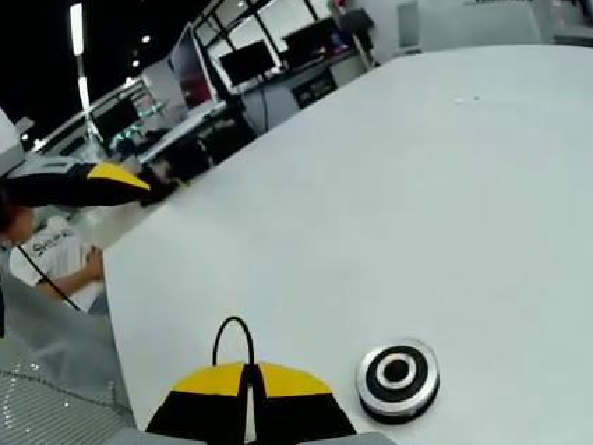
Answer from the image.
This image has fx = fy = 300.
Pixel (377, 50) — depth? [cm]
220.8 centimeters
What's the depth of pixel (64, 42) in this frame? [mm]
2214 millimeters
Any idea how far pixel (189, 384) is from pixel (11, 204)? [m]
0.227 meters
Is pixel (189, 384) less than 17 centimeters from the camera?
yep
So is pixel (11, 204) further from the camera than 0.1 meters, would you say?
yep
